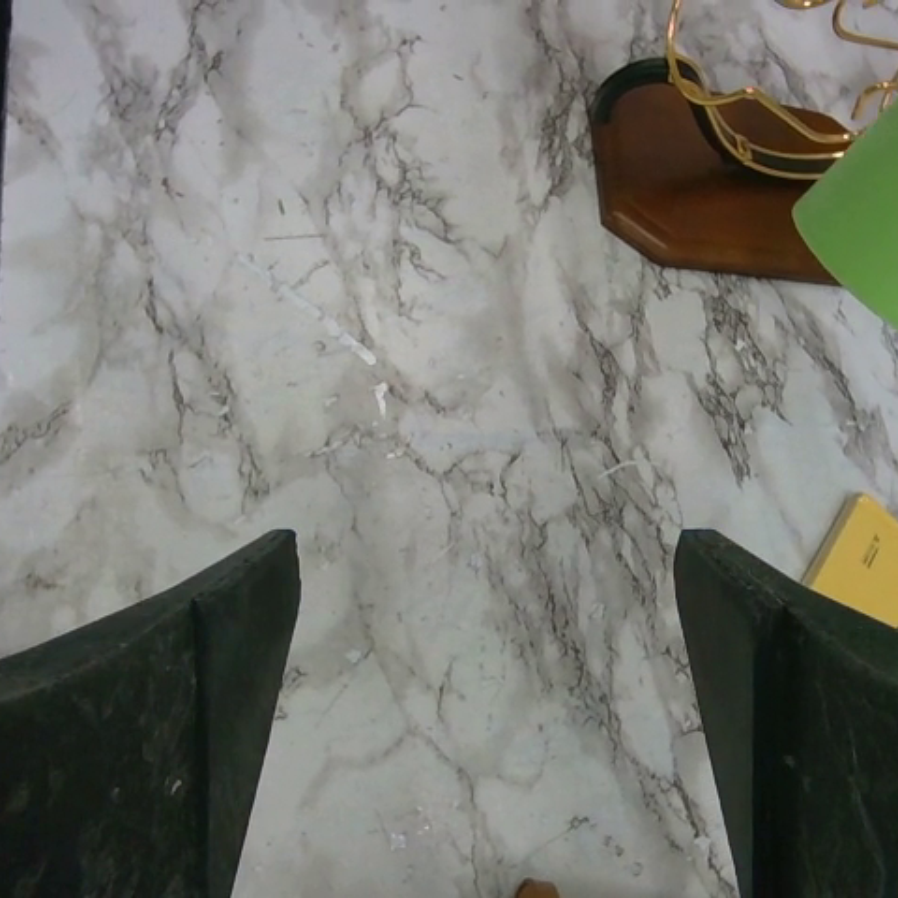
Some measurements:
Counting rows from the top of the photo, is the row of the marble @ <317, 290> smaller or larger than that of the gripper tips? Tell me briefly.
The row number is smaller for the marble @ <317, 290>.
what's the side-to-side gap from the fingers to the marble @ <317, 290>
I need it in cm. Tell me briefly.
Measured sideways from the fingers, the position of the marble @ <317, 290> is 9.8 cm left.
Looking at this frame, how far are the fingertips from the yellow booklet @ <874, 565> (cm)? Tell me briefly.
Measured at the fingertips, my distance to the yellow booklet @ <874, 565> is 34.3 cm.
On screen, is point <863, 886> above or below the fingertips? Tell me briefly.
Point <863, 886> appears below the fingertips in the photo.
